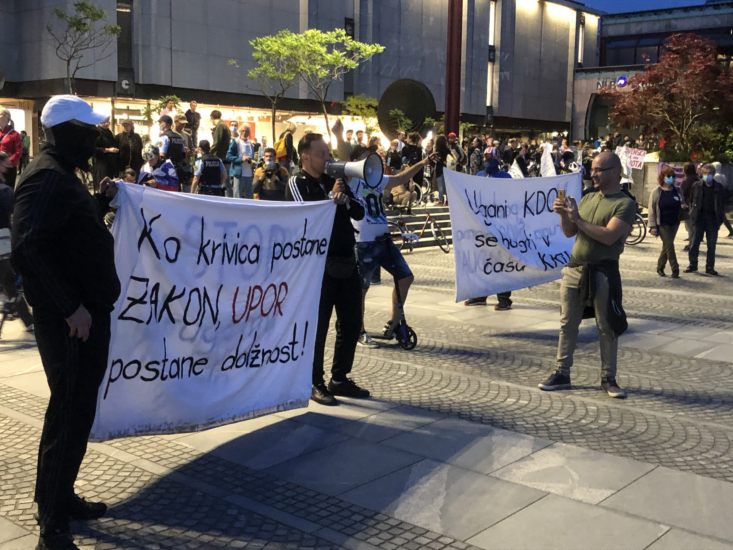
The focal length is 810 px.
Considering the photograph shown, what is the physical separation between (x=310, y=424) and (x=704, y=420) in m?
2.90

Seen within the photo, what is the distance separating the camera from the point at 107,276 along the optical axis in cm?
389

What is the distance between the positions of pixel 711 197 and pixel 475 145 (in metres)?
13.8

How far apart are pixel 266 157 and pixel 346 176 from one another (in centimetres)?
947

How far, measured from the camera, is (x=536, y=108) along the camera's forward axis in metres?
63.0

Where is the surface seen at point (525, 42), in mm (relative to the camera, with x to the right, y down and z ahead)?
(11997, -17505, 60750)

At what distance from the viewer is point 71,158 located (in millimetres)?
3842

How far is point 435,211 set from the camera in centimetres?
2162

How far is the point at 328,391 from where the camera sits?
623 centimetres

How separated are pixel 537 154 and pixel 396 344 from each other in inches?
1064

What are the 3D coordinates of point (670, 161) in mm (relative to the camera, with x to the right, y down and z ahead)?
(10615, -3969, 28156)

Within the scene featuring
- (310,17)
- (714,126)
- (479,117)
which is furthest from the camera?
(479,117)

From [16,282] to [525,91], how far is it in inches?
2249

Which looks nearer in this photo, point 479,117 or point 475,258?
point 475,258

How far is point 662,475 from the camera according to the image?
4.76 meters

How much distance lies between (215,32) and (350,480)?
38.7m

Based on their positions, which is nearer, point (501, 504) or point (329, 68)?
point (501, 504)

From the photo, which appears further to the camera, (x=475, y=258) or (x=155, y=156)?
(x=155, y=156)

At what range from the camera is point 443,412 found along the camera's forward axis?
5988 millimetres

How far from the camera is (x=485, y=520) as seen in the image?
411cm

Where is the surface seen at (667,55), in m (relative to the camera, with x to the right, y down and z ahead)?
(11.13, -8.12, 29.84)

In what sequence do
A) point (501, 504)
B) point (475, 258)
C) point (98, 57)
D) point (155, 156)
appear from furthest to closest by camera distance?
point (98, 57)
point (155, 156)
point (475, 258)
point (501, 504)

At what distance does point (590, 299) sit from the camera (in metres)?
6.48
